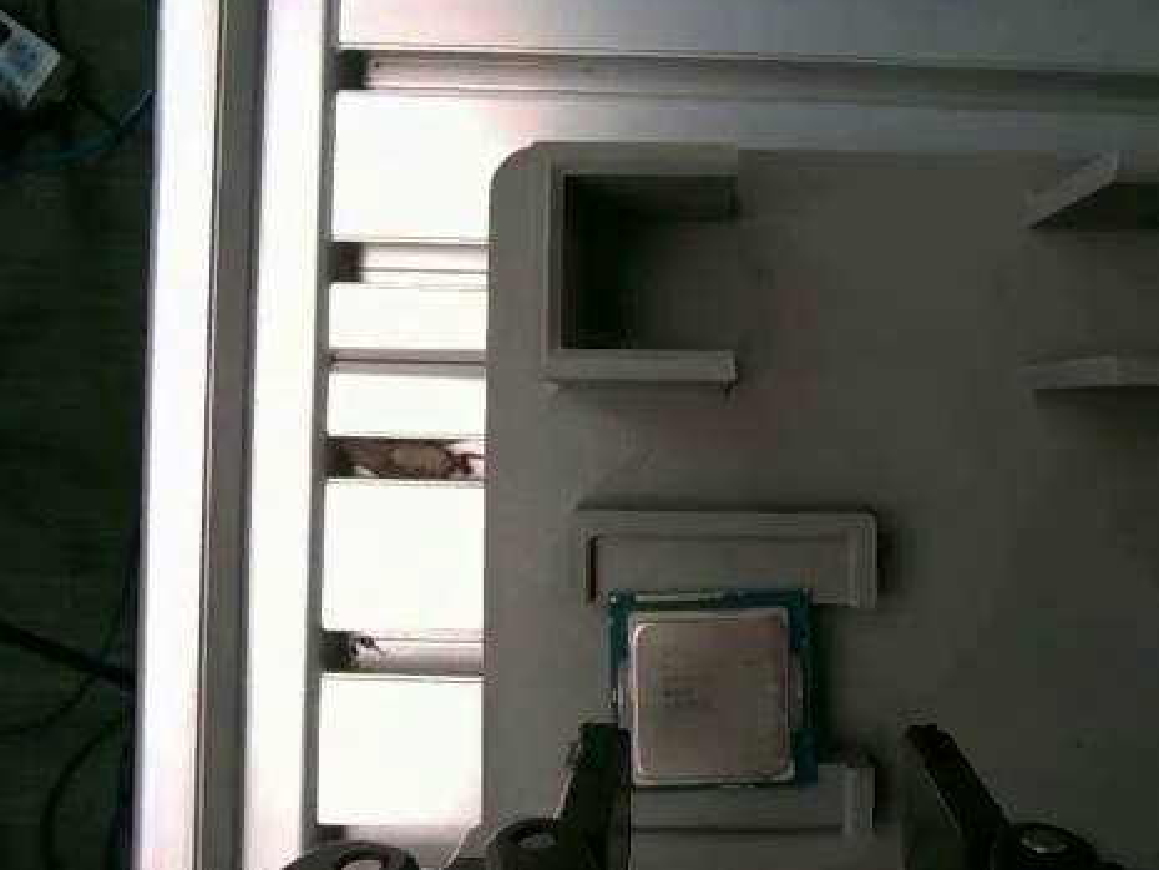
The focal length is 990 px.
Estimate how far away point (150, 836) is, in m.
0.199
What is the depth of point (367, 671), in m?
0.203
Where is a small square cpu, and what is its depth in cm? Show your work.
Position in the image: (706, 666)
Endpoints: (611, 692), (808, 686)
Size in pixels = sqrt((808 - 611)^2 + (692 - 686)^2) = 197 px
Physical size: about 3.7 cm
Depth = focal length * physical size / size in pixels = 990 * 3.7 / 197 = 18.6 cm
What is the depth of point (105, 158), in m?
1.041
